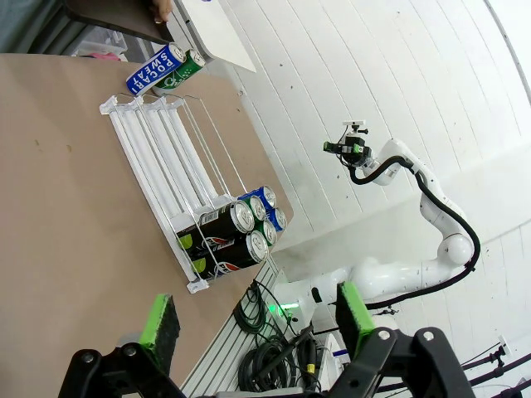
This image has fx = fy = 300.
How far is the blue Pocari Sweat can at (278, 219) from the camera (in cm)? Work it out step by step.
Physical span ≈ 5.0 cm
Endpoints: (271, 210), (285, 228)
Span in pixels = √((285 − 271)² + (228 − 210)²) = 23 px
Depth = focal length × physical span ÷ span in pixels = 300 × 5.0 ÷ 23 = 65.2 cm
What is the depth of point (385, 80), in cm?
177.4
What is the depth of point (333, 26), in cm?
178.2
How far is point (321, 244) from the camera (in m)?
2.162
